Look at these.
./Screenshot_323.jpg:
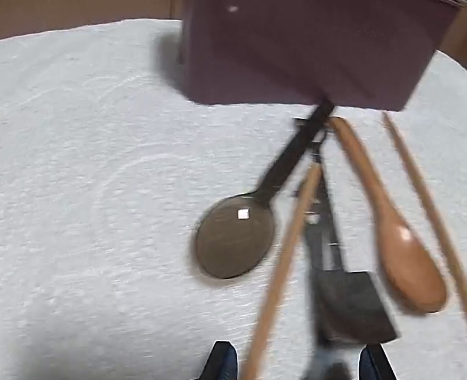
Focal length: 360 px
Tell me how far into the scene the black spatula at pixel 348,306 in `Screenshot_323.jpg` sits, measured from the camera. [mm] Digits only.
137
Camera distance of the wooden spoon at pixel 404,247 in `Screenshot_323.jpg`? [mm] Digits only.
157
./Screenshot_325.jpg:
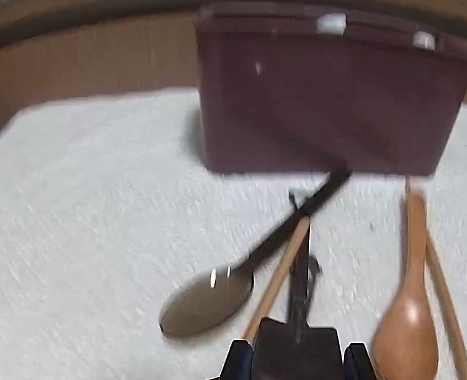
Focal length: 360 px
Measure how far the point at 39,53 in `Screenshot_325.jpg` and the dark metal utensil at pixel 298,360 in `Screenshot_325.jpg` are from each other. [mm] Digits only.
404
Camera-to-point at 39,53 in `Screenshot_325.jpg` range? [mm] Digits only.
349
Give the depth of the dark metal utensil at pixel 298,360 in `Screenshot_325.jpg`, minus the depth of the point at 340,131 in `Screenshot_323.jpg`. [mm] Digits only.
-108
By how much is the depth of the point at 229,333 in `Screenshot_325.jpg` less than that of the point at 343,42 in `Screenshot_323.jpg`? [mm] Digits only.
64
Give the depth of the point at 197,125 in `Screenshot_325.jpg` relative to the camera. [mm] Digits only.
316
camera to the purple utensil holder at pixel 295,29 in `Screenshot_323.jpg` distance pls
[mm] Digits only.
204
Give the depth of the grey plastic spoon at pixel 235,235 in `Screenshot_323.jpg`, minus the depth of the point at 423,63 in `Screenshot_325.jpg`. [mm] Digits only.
-47
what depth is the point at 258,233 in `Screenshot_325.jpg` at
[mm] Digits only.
202
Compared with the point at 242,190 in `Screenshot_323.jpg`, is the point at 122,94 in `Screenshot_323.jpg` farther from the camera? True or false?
True
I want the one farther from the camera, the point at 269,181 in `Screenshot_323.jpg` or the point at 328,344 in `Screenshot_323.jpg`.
point at 269,181 in `Screenshot_323.jpg`
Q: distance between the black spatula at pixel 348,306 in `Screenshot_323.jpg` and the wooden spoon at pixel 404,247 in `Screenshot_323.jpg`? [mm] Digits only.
45
